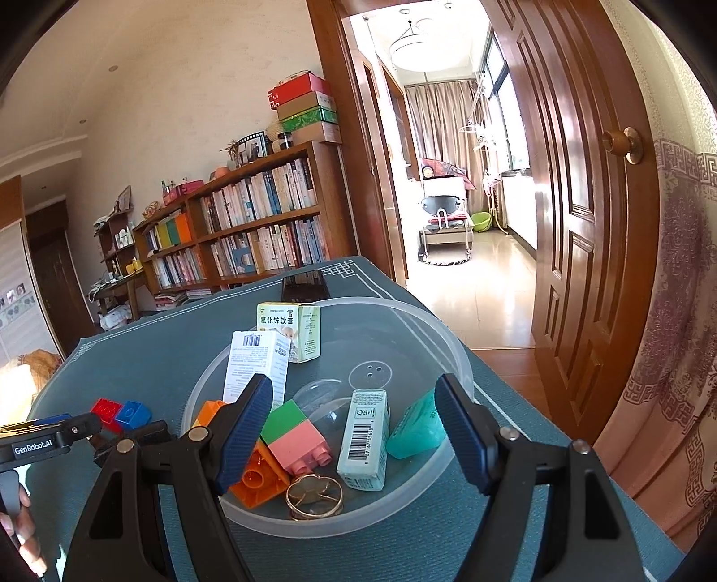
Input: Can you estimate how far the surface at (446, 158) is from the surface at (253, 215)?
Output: 400 centimetres
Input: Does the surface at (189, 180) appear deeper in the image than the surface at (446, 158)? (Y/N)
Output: N
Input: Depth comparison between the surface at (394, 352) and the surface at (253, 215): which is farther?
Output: The surface at (253, 215)
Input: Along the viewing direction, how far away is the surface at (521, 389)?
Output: 101 centimetres
